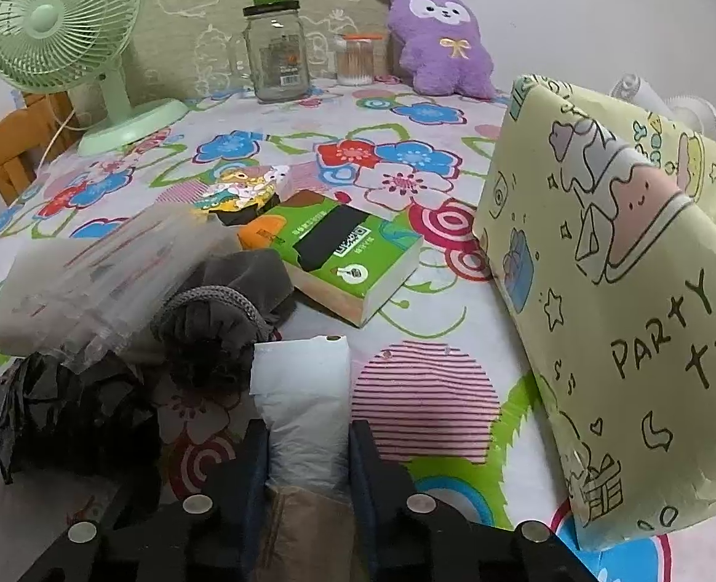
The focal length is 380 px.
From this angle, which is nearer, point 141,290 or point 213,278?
point 141,290

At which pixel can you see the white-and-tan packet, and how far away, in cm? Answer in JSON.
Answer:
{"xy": [303, 407], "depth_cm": 10.9}

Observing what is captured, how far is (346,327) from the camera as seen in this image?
163mm

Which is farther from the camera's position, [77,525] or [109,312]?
[109,312]

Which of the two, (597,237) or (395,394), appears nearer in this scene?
(597,237)

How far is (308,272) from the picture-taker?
154mm

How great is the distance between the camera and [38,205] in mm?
302

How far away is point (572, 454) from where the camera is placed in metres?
0.100

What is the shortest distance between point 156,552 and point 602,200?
132 mm

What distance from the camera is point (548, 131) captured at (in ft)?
0.359

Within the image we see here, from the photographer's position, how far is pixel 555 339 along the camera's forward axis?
0.381 feet

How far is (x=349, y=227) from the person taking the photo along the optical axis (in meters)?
0.174

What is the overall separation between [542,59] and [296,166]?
600 millimetres

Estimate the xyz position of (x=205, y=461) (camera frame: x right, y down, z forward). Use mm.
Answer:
(-54, 60, 118)

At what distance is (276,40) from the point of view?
0.390m

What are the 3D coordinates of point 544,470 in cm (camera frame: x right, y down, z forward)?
(7.0, 6.2, 11.4)

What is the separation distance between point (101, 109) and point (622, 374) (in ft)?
2.441

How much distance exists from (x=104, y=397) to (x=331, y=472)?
76 millimetres
